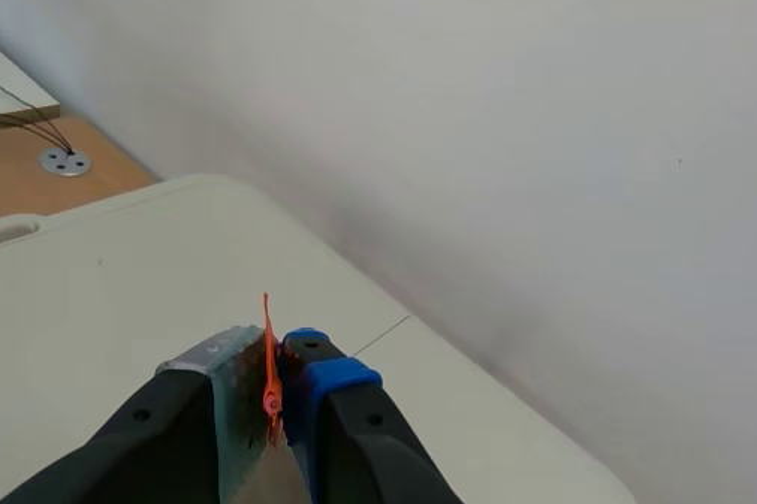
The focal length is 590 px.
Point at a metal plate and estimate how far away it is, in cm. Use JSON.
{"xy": [56, 160], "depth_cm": 90.3}
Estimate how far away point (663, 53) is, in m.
0.46
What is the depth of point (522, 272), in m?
0.62
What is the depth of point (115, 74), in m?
0.89
